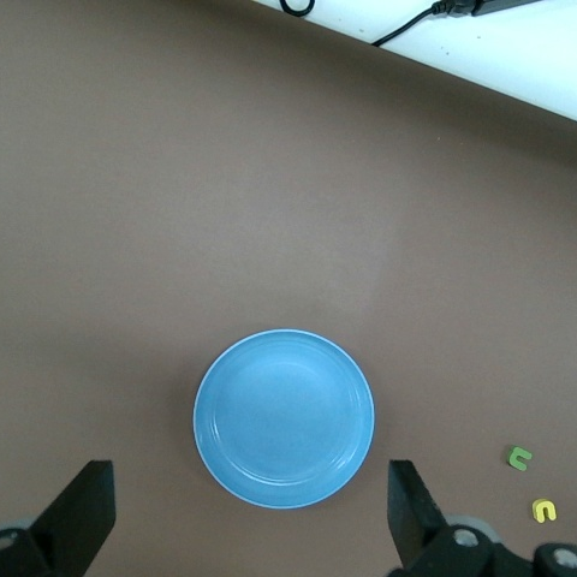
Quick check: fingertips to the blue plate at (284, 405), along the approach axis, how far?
Approximately 0.36 m.
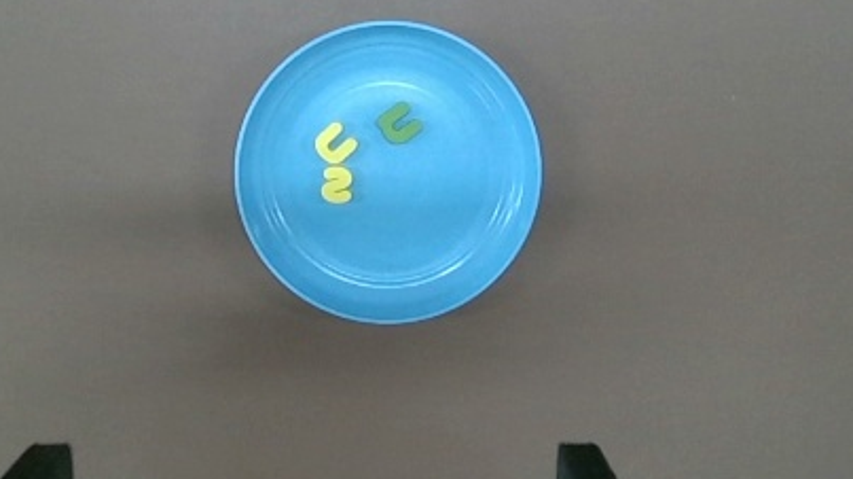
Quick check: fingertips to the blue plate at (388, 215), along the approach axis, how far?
Approximately 0.39 m.
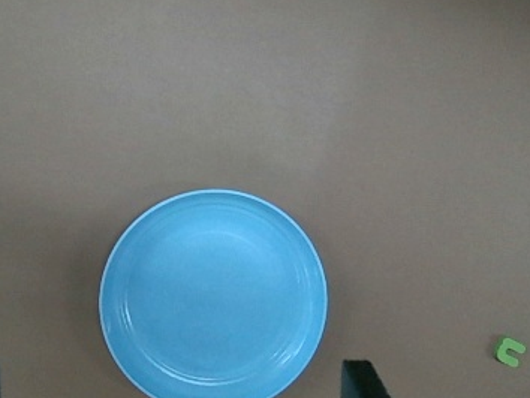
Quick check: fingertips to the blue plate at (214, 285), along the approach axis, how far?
Approximately 0.35 m.
